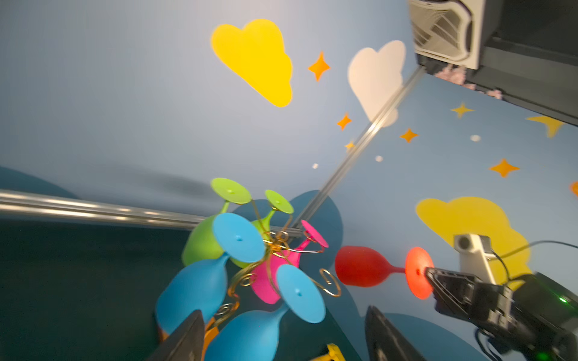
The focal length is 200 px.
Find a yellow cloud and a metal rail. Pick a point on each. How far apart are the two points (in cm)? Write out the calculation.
Yellow cloud: pixel (250, 49), depth ≈ 45.6 cm
Metal rail: pixel (83, 211), depth ≈ 43.8 cm
Difference across the image ≈ 49.0 cm
Depth difference = 45.6 - 43.8 = 1.8 cm
Total distance = √(difference across the image² + depth difference²) = √(49.0² + 1.8²) = 49.0 cm
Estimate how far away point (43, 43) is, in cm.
30.5
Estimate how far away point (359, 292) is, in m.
0.851
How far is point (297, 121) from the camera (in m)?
0.659
